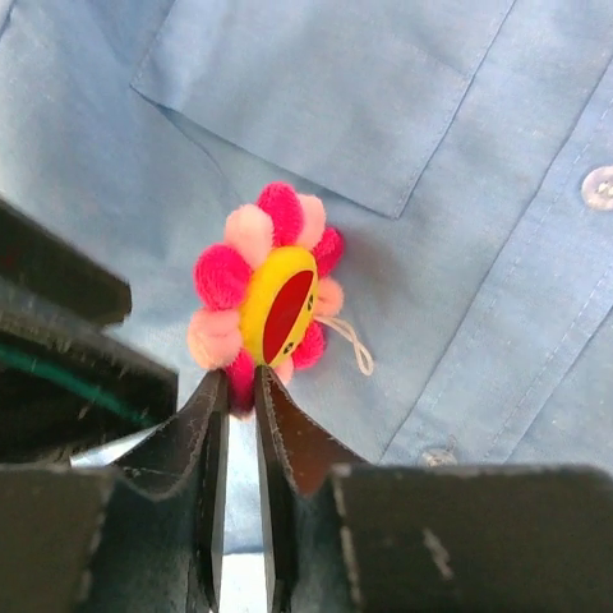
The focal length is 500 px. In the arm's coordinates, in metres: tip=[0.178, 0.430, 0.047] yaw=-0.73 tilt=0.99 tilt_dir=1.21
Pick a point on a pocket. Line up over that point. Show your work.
Pocket: pixel (277, 142)
Where the gripper would land: (242, 377)
Gap right in the image ≈ 0.000 m
Gap up in the image ≈ 0.079 m
Image right, in the arm's axes = (cos(yaw), sin(yaw)) = (cos(-0.73), sin(-0.73)) = (0.745, -0.667)
Image up, in the arm's axes = (-sin(yaw), cos(yaw)) = (0.667, 0.745)
Move = gap right · image right + gap up · image up = 0.000 · (0.745, -0.667) + 0.079 · (0.667, 0.745) = (0.053, 0.059) m
New position = tip + move = (0.178, 0.430) + (0.053, 0.059) = (0.231, 0.489) m
Length of the move = √(0.053² + 0.059²) = 0.079 m
Lined up to begin with (within 0.02 m)? 0.079 ≥ 0.02, so no
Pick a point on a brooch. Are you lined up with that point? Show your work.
Brooch: pixel (271, 300)
Where the gripper would land: (242, 377)
Gap right in the image ≈ 0.014 m
Gap up in the image ≈ 0.022 m
Image right, in the arm's axes = (cos(yaw), sin(yaw)) = (cos(-0.73), sin(-0.73)) = (0.745, -0.667)
Image up, in the arm's axes = (-sin(yaw), cos(yaw)) = (0.667, 0.745)
Move = gap right · image right + gap up · image up = 0.014 · (0.745, -0.667) + 0.022 · (0.667, 0.745) = (0.025, 0.007) m
New position = tip + move = (0.178, 0.430) + (0.025, 0.007) = (0.203, 0.437) m
Length of the move = √(0.025² + 0.007²) = 0.026 m
Lined up (within 0.02 m)? 0.026 ≥ 0.02, so no
